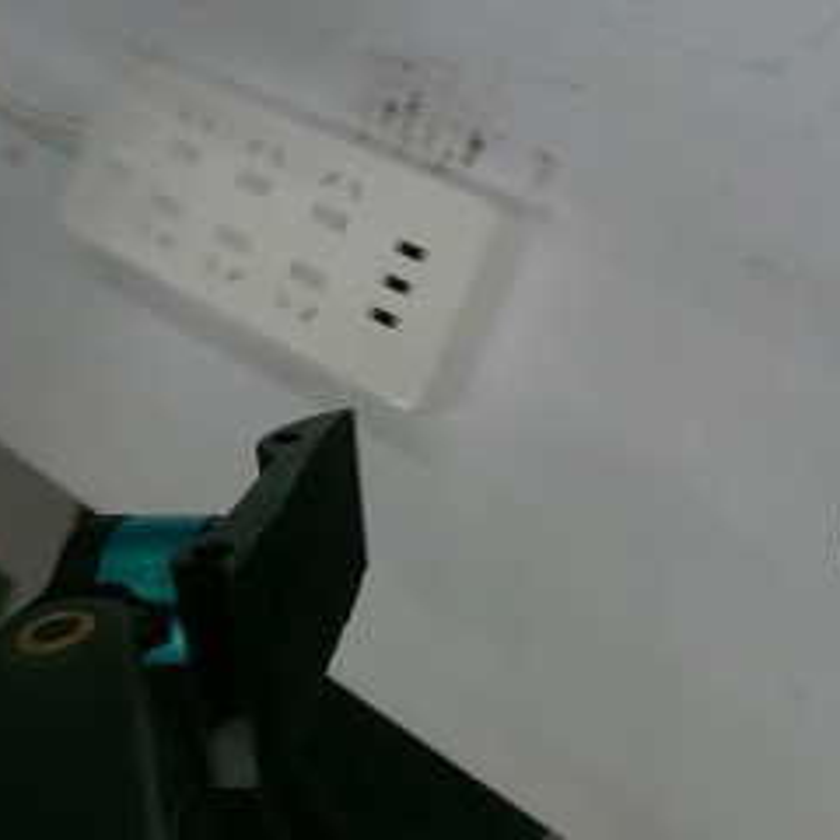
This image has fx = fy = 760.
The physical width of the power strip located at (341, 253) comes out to 90 mm.
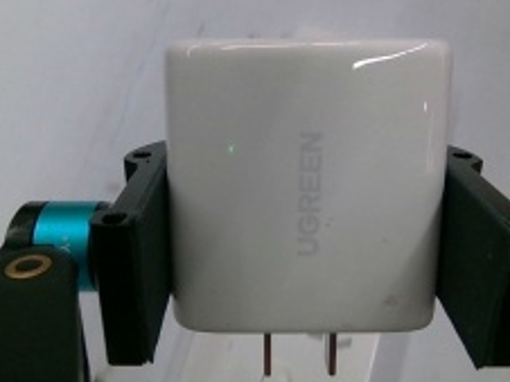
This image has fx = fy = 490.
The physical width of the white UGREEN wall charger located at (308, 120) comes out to 49 mm.
